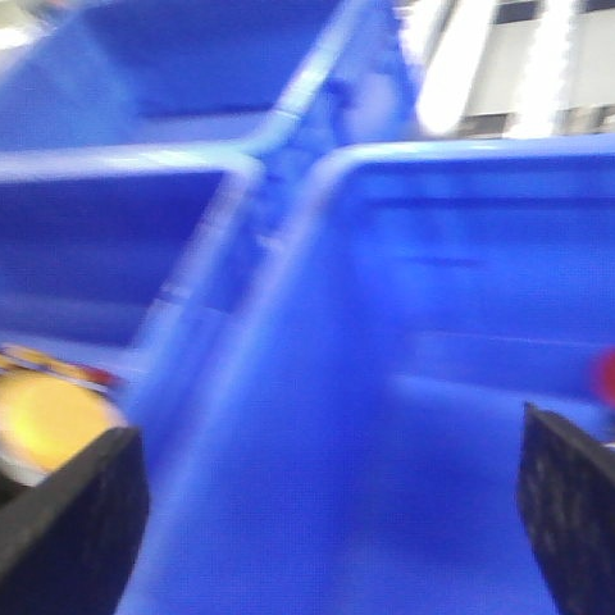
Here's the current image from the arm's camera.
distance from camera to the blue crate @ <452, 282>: 0.40 m.
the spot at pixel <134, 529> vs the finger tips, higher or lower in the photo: Lower.
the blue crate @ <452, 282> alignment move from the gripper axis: Right by 0.08 m, then down by 0.06 m.
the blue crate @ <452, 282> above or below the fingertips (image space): Above.
